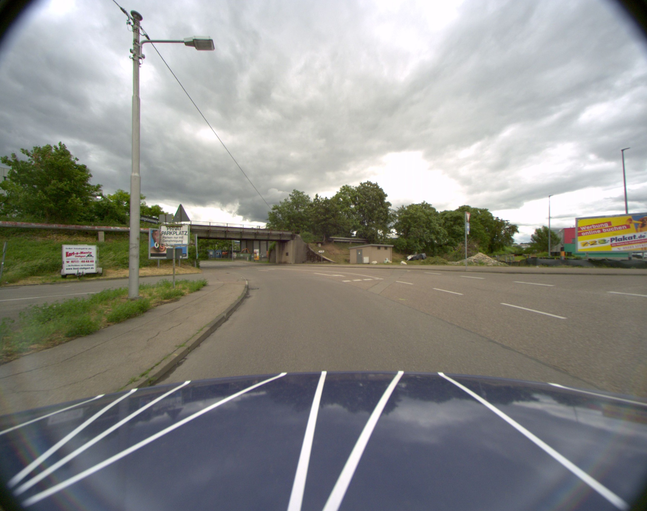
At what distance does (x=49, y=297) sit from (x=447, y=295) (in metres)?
15.8

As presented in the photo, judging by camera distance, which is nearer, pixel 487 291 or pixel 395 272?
pixel 487 291

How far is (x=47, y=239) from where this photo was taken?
67.8 ft

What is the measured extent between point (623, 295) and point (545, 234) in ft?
170

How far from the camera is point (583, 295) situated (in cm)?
738

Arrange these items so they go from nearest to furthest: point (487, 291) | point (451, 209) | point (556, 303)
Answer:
point (556, 303) → point (487, 291) → point (451, 209)

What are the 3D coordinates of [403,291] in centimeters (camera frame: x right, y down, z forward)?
(332, 140, 955)

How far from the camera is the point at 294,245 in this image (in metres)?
42.4

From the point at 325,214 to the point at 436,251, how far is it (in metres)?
37.5

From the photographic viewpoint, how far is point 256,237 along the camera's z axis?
38.1 m

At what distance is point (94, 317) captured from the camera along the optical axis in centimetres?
548

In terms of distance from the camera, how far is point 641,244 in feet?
53.6

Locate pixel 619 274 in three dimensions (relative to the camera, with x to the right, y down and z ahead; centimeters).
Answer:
(1650, 92, 1274)

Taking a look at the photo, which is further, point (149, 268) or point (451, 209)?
point (451, 209)

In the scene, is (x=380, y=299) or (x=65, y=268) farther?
(x=65, y=268)

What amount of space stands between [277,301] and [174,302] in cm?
348

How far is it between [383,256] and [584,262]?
22705 mm

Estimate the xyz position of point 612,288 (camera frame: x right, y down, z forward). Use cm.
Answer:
(1051, 113, 830)

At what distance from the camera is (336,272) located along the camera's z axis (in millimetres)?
20160

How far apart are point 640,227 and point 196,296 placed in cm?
2914

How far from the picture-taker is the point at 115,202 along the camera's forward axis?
31789mm

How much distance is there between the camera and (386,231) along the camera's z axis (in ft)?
151

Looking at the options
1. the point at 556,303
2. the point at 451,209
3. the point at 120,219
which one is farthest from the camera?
the point at 451,209
